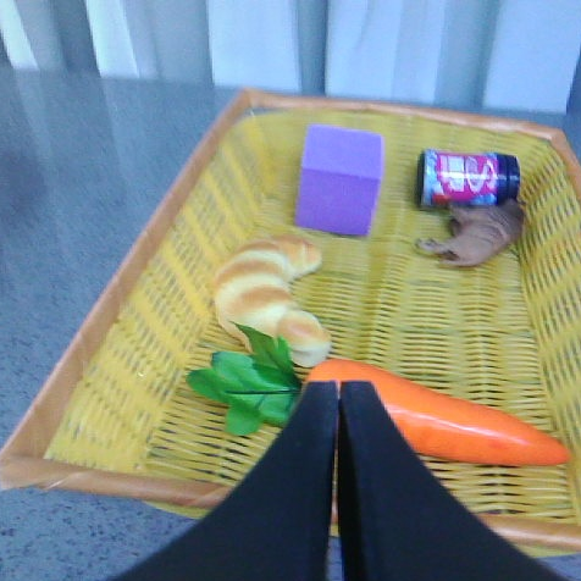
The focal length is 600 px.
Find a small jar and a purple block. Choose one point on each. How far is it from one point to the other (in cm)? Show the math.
Small jar: pixel (452, 177), depth ≈ 48.3 cm
Purple block: pixel (343, 159), depth ≈ 44.8 cm
Offset across the image ≈ 8.8 cm
Depth offset = 48.3 - 44.8 = 3.5 cm
Total distance = √(offset across the image² + depth offset²) = √(8.8² + 3.5²) = 9.5 cm
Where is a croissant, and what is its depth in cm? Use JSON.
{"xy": [250, 287], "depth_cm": 36.5}
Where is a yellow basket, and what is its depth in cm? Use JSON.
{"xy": [541, 335], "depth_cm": 39.2}
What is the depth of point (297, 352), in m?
0.35
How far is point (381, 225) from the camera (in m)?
0.49
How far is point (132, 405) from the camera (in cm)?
30.5
